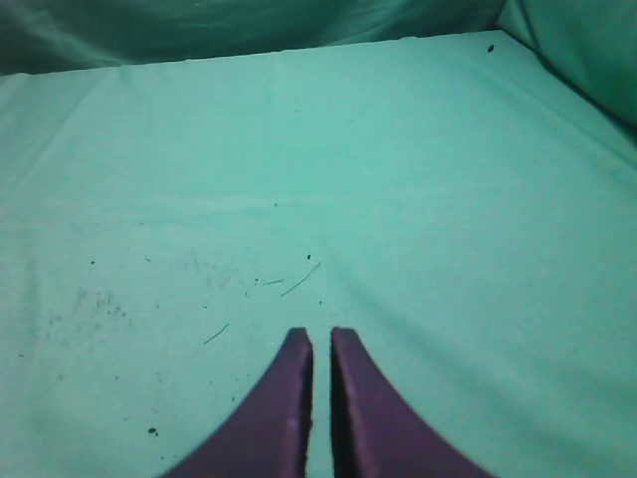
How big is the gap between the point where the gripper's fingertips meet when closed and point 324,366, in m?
0.157

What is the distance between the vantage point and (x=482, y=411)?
9.47 inches

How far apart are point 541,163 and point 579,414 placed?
0.227 m

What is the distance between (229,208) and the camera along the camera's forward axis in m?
0.394

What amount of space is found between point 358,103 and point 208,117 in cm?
16.3

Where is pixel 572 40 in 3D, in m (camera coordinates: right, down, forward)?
(0.254, -0.182, 0.497)

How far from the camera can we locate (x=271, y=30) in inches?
26.56

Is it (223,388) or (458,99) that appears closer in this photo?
(223,388)

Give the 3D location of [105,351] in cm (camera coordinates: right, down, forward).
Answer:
(-12.8, 7.7, 29.2)

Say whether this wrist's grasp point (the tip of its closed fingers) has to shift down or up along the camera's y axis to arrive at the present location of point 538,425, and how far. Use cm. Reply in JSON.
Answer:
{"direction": "down", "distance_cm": 7.1}

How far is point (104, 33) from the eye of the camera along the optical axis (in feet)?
2.205

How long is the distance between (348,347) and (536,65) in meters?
0.551

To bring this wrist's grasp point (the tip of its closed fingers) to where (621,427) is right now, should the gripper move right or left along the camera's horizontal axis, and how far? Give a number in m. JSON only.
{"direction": "right", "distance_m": 0.141}

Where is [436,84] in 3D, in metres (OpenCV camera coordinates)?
(0.128, -0.152, 0.543)

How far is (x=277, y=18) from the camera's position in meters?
0.665

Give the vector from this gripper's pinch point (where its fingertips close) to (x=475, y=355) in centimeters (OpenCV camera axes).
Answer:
(8.5, 4.7, 14.5)

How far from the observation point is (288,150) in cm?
45.7

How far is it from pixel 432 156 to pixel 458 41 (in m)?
0.286

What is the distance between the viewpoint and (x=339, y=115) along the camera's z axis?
0.506 metres

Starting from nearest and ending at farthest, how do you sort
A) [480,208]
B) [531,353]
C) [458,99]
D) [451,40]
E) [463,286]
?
[531,353], [463,286], [480,208], [458,99], [451,40]

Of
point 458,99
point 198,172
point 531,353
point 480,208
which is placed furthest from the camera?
point 458,99

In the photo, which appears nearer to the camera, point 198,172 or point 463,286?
point 463,286

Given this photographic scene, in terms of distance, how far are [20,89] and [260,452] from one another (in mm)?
727

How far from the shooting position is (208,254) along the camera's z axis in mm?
352

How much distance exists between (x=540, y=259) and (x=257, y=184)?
22.8 cm

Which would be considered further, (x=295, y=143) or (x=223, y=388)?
(x=295, y=143)

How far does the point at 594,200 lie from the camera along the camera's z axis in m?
0.359
